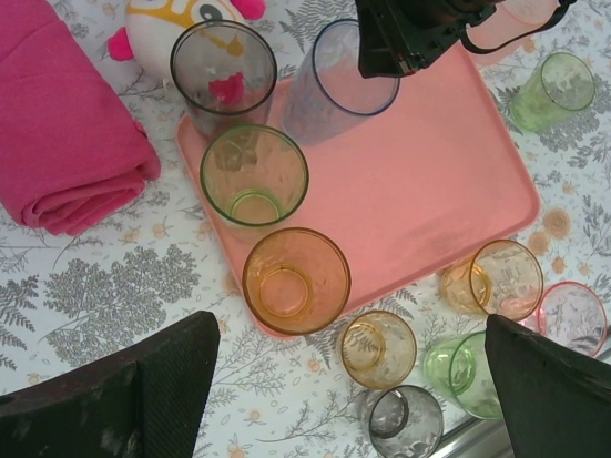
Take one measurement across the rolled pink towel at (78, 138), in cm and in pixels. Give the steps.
Actual size ≈ 18.0 cm
Edge pixels: (78, 44), (78, 233)
Size in the image = 233 − 44 = 189 px
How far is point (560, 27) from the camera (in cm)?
61.0
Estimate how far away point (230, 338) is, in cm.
45.1
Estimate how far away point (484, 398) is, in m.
0.45
